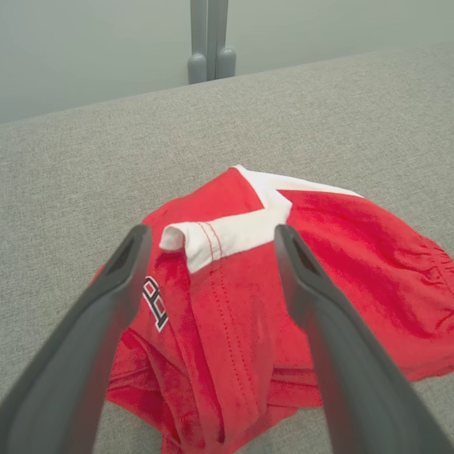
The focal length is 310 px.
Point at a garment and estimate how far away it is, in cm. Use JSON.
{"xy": [213, 376], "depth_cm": 13.1}
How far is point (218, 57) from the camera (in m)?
0.653
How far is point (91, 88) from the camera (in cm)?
61.4
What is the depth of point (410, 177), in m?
0.288
